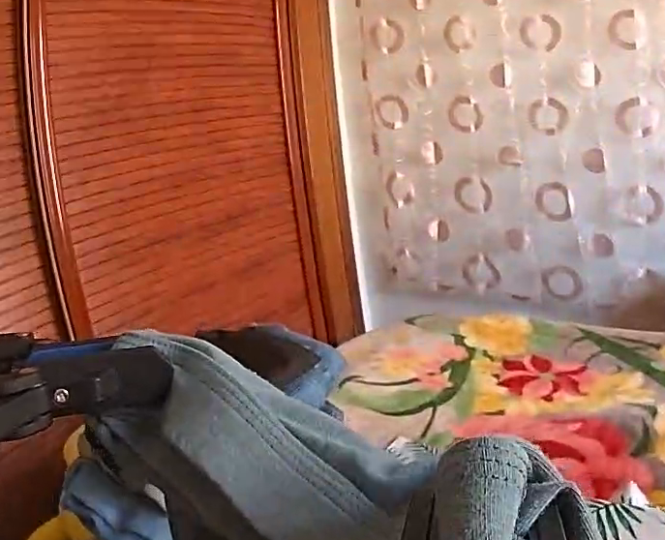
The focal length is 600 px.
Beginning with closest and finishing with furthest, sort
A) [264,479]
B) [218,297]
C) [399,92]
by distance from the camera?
[264,479] → [218,297] → [399,92]

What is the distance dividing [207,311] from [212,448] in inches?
44.13

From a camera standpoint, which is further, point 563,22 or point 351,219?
point 351,219

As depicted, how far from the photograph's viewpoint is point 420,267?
2540 millimetres

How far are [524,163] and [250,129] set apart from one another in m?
1.212

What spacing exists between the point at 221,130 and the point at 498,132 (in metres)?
1.277

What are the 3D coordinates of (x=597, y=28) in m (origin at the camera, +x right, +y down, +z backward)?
(0.871, -0.885, -1.911)

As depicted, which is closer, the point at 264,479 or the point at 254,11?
the point at 264,479

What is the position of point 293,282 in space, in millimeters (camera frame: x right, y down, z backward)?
(-95, 28, -1507)

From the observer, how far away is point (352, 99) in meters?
2.558

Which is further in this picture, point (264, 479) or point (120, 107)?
point (120, 107)

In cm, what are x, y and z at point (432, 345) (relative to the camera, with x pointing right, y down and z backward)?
(23.6, 18.1, -144.4)

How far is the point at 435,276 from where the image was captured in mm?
2508

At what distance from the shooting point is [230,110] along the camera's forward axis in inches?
51.36

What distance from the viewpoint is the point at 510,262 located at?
7.531ft

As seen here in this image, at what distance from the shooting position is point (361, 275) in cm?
273.3

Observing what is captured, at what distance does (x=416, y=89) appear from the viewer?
2.367 metres

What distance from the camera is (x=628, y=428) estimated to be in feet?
3.110

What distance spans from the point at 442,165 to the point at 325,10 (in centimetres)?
83.6

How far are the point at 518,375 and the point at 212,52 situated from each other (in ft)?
3.084

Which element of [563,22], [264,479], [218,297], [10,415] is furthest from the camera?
[563,22]

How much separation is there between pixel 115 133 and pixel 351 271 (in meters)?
1.713

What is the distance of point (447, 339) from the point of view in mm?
1481
